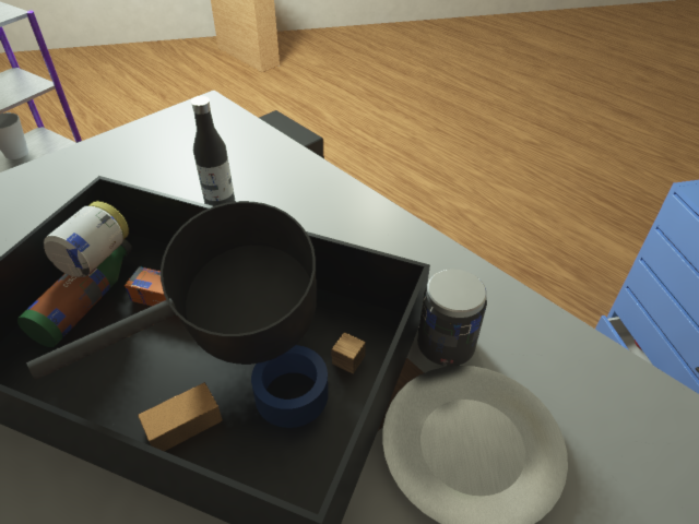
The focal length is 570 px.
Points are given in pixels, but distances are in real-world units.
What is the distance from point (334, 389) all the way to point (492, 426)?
0.736 ft

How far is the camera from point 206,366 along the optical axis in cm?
84.5

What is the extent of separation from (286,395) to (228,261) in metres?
0.221

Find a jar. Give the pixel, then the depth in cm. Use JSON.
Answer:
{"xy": [451, 317], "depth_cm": 77.4}

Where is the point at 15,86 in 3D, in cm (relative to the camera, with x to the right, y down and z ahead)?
(-90.1, -47.4, 153.0)

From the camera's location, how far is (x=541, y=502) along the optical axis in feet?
2.268

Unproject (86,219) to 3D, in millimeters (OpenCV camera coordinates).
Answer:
(-400, -64, 862)

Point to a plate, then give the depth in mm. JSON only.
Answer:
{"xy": [474, 448], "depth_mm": 752}

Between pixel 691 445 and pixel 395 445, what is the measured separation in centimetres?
39.9

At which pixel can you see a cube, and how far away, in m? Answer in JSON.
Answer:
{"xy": [348, 353], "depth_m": 0.819}

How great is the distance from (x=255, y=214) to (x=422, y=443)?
39.0 cm

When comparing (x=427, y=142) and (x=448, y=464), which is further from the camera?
(x=427, y=142)

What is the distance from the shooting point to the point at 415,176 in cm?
256.2

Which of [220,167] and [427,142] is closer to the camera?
[220,167]

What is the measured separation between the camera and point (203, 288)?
84.2 cm

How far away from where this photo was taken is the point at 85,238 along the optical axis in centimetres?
84.6

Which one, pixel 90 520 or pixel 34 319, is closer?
pixel 90 520

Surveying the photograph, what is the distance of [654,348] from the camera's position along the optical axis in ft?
5.394

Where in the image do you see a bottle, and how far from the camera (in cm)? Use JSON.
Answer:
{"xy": [211, 156], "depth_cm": 100.3}

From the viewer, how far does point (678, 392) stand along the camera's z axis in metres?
0.820

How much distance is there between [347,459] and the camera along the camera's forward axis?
61.8cm
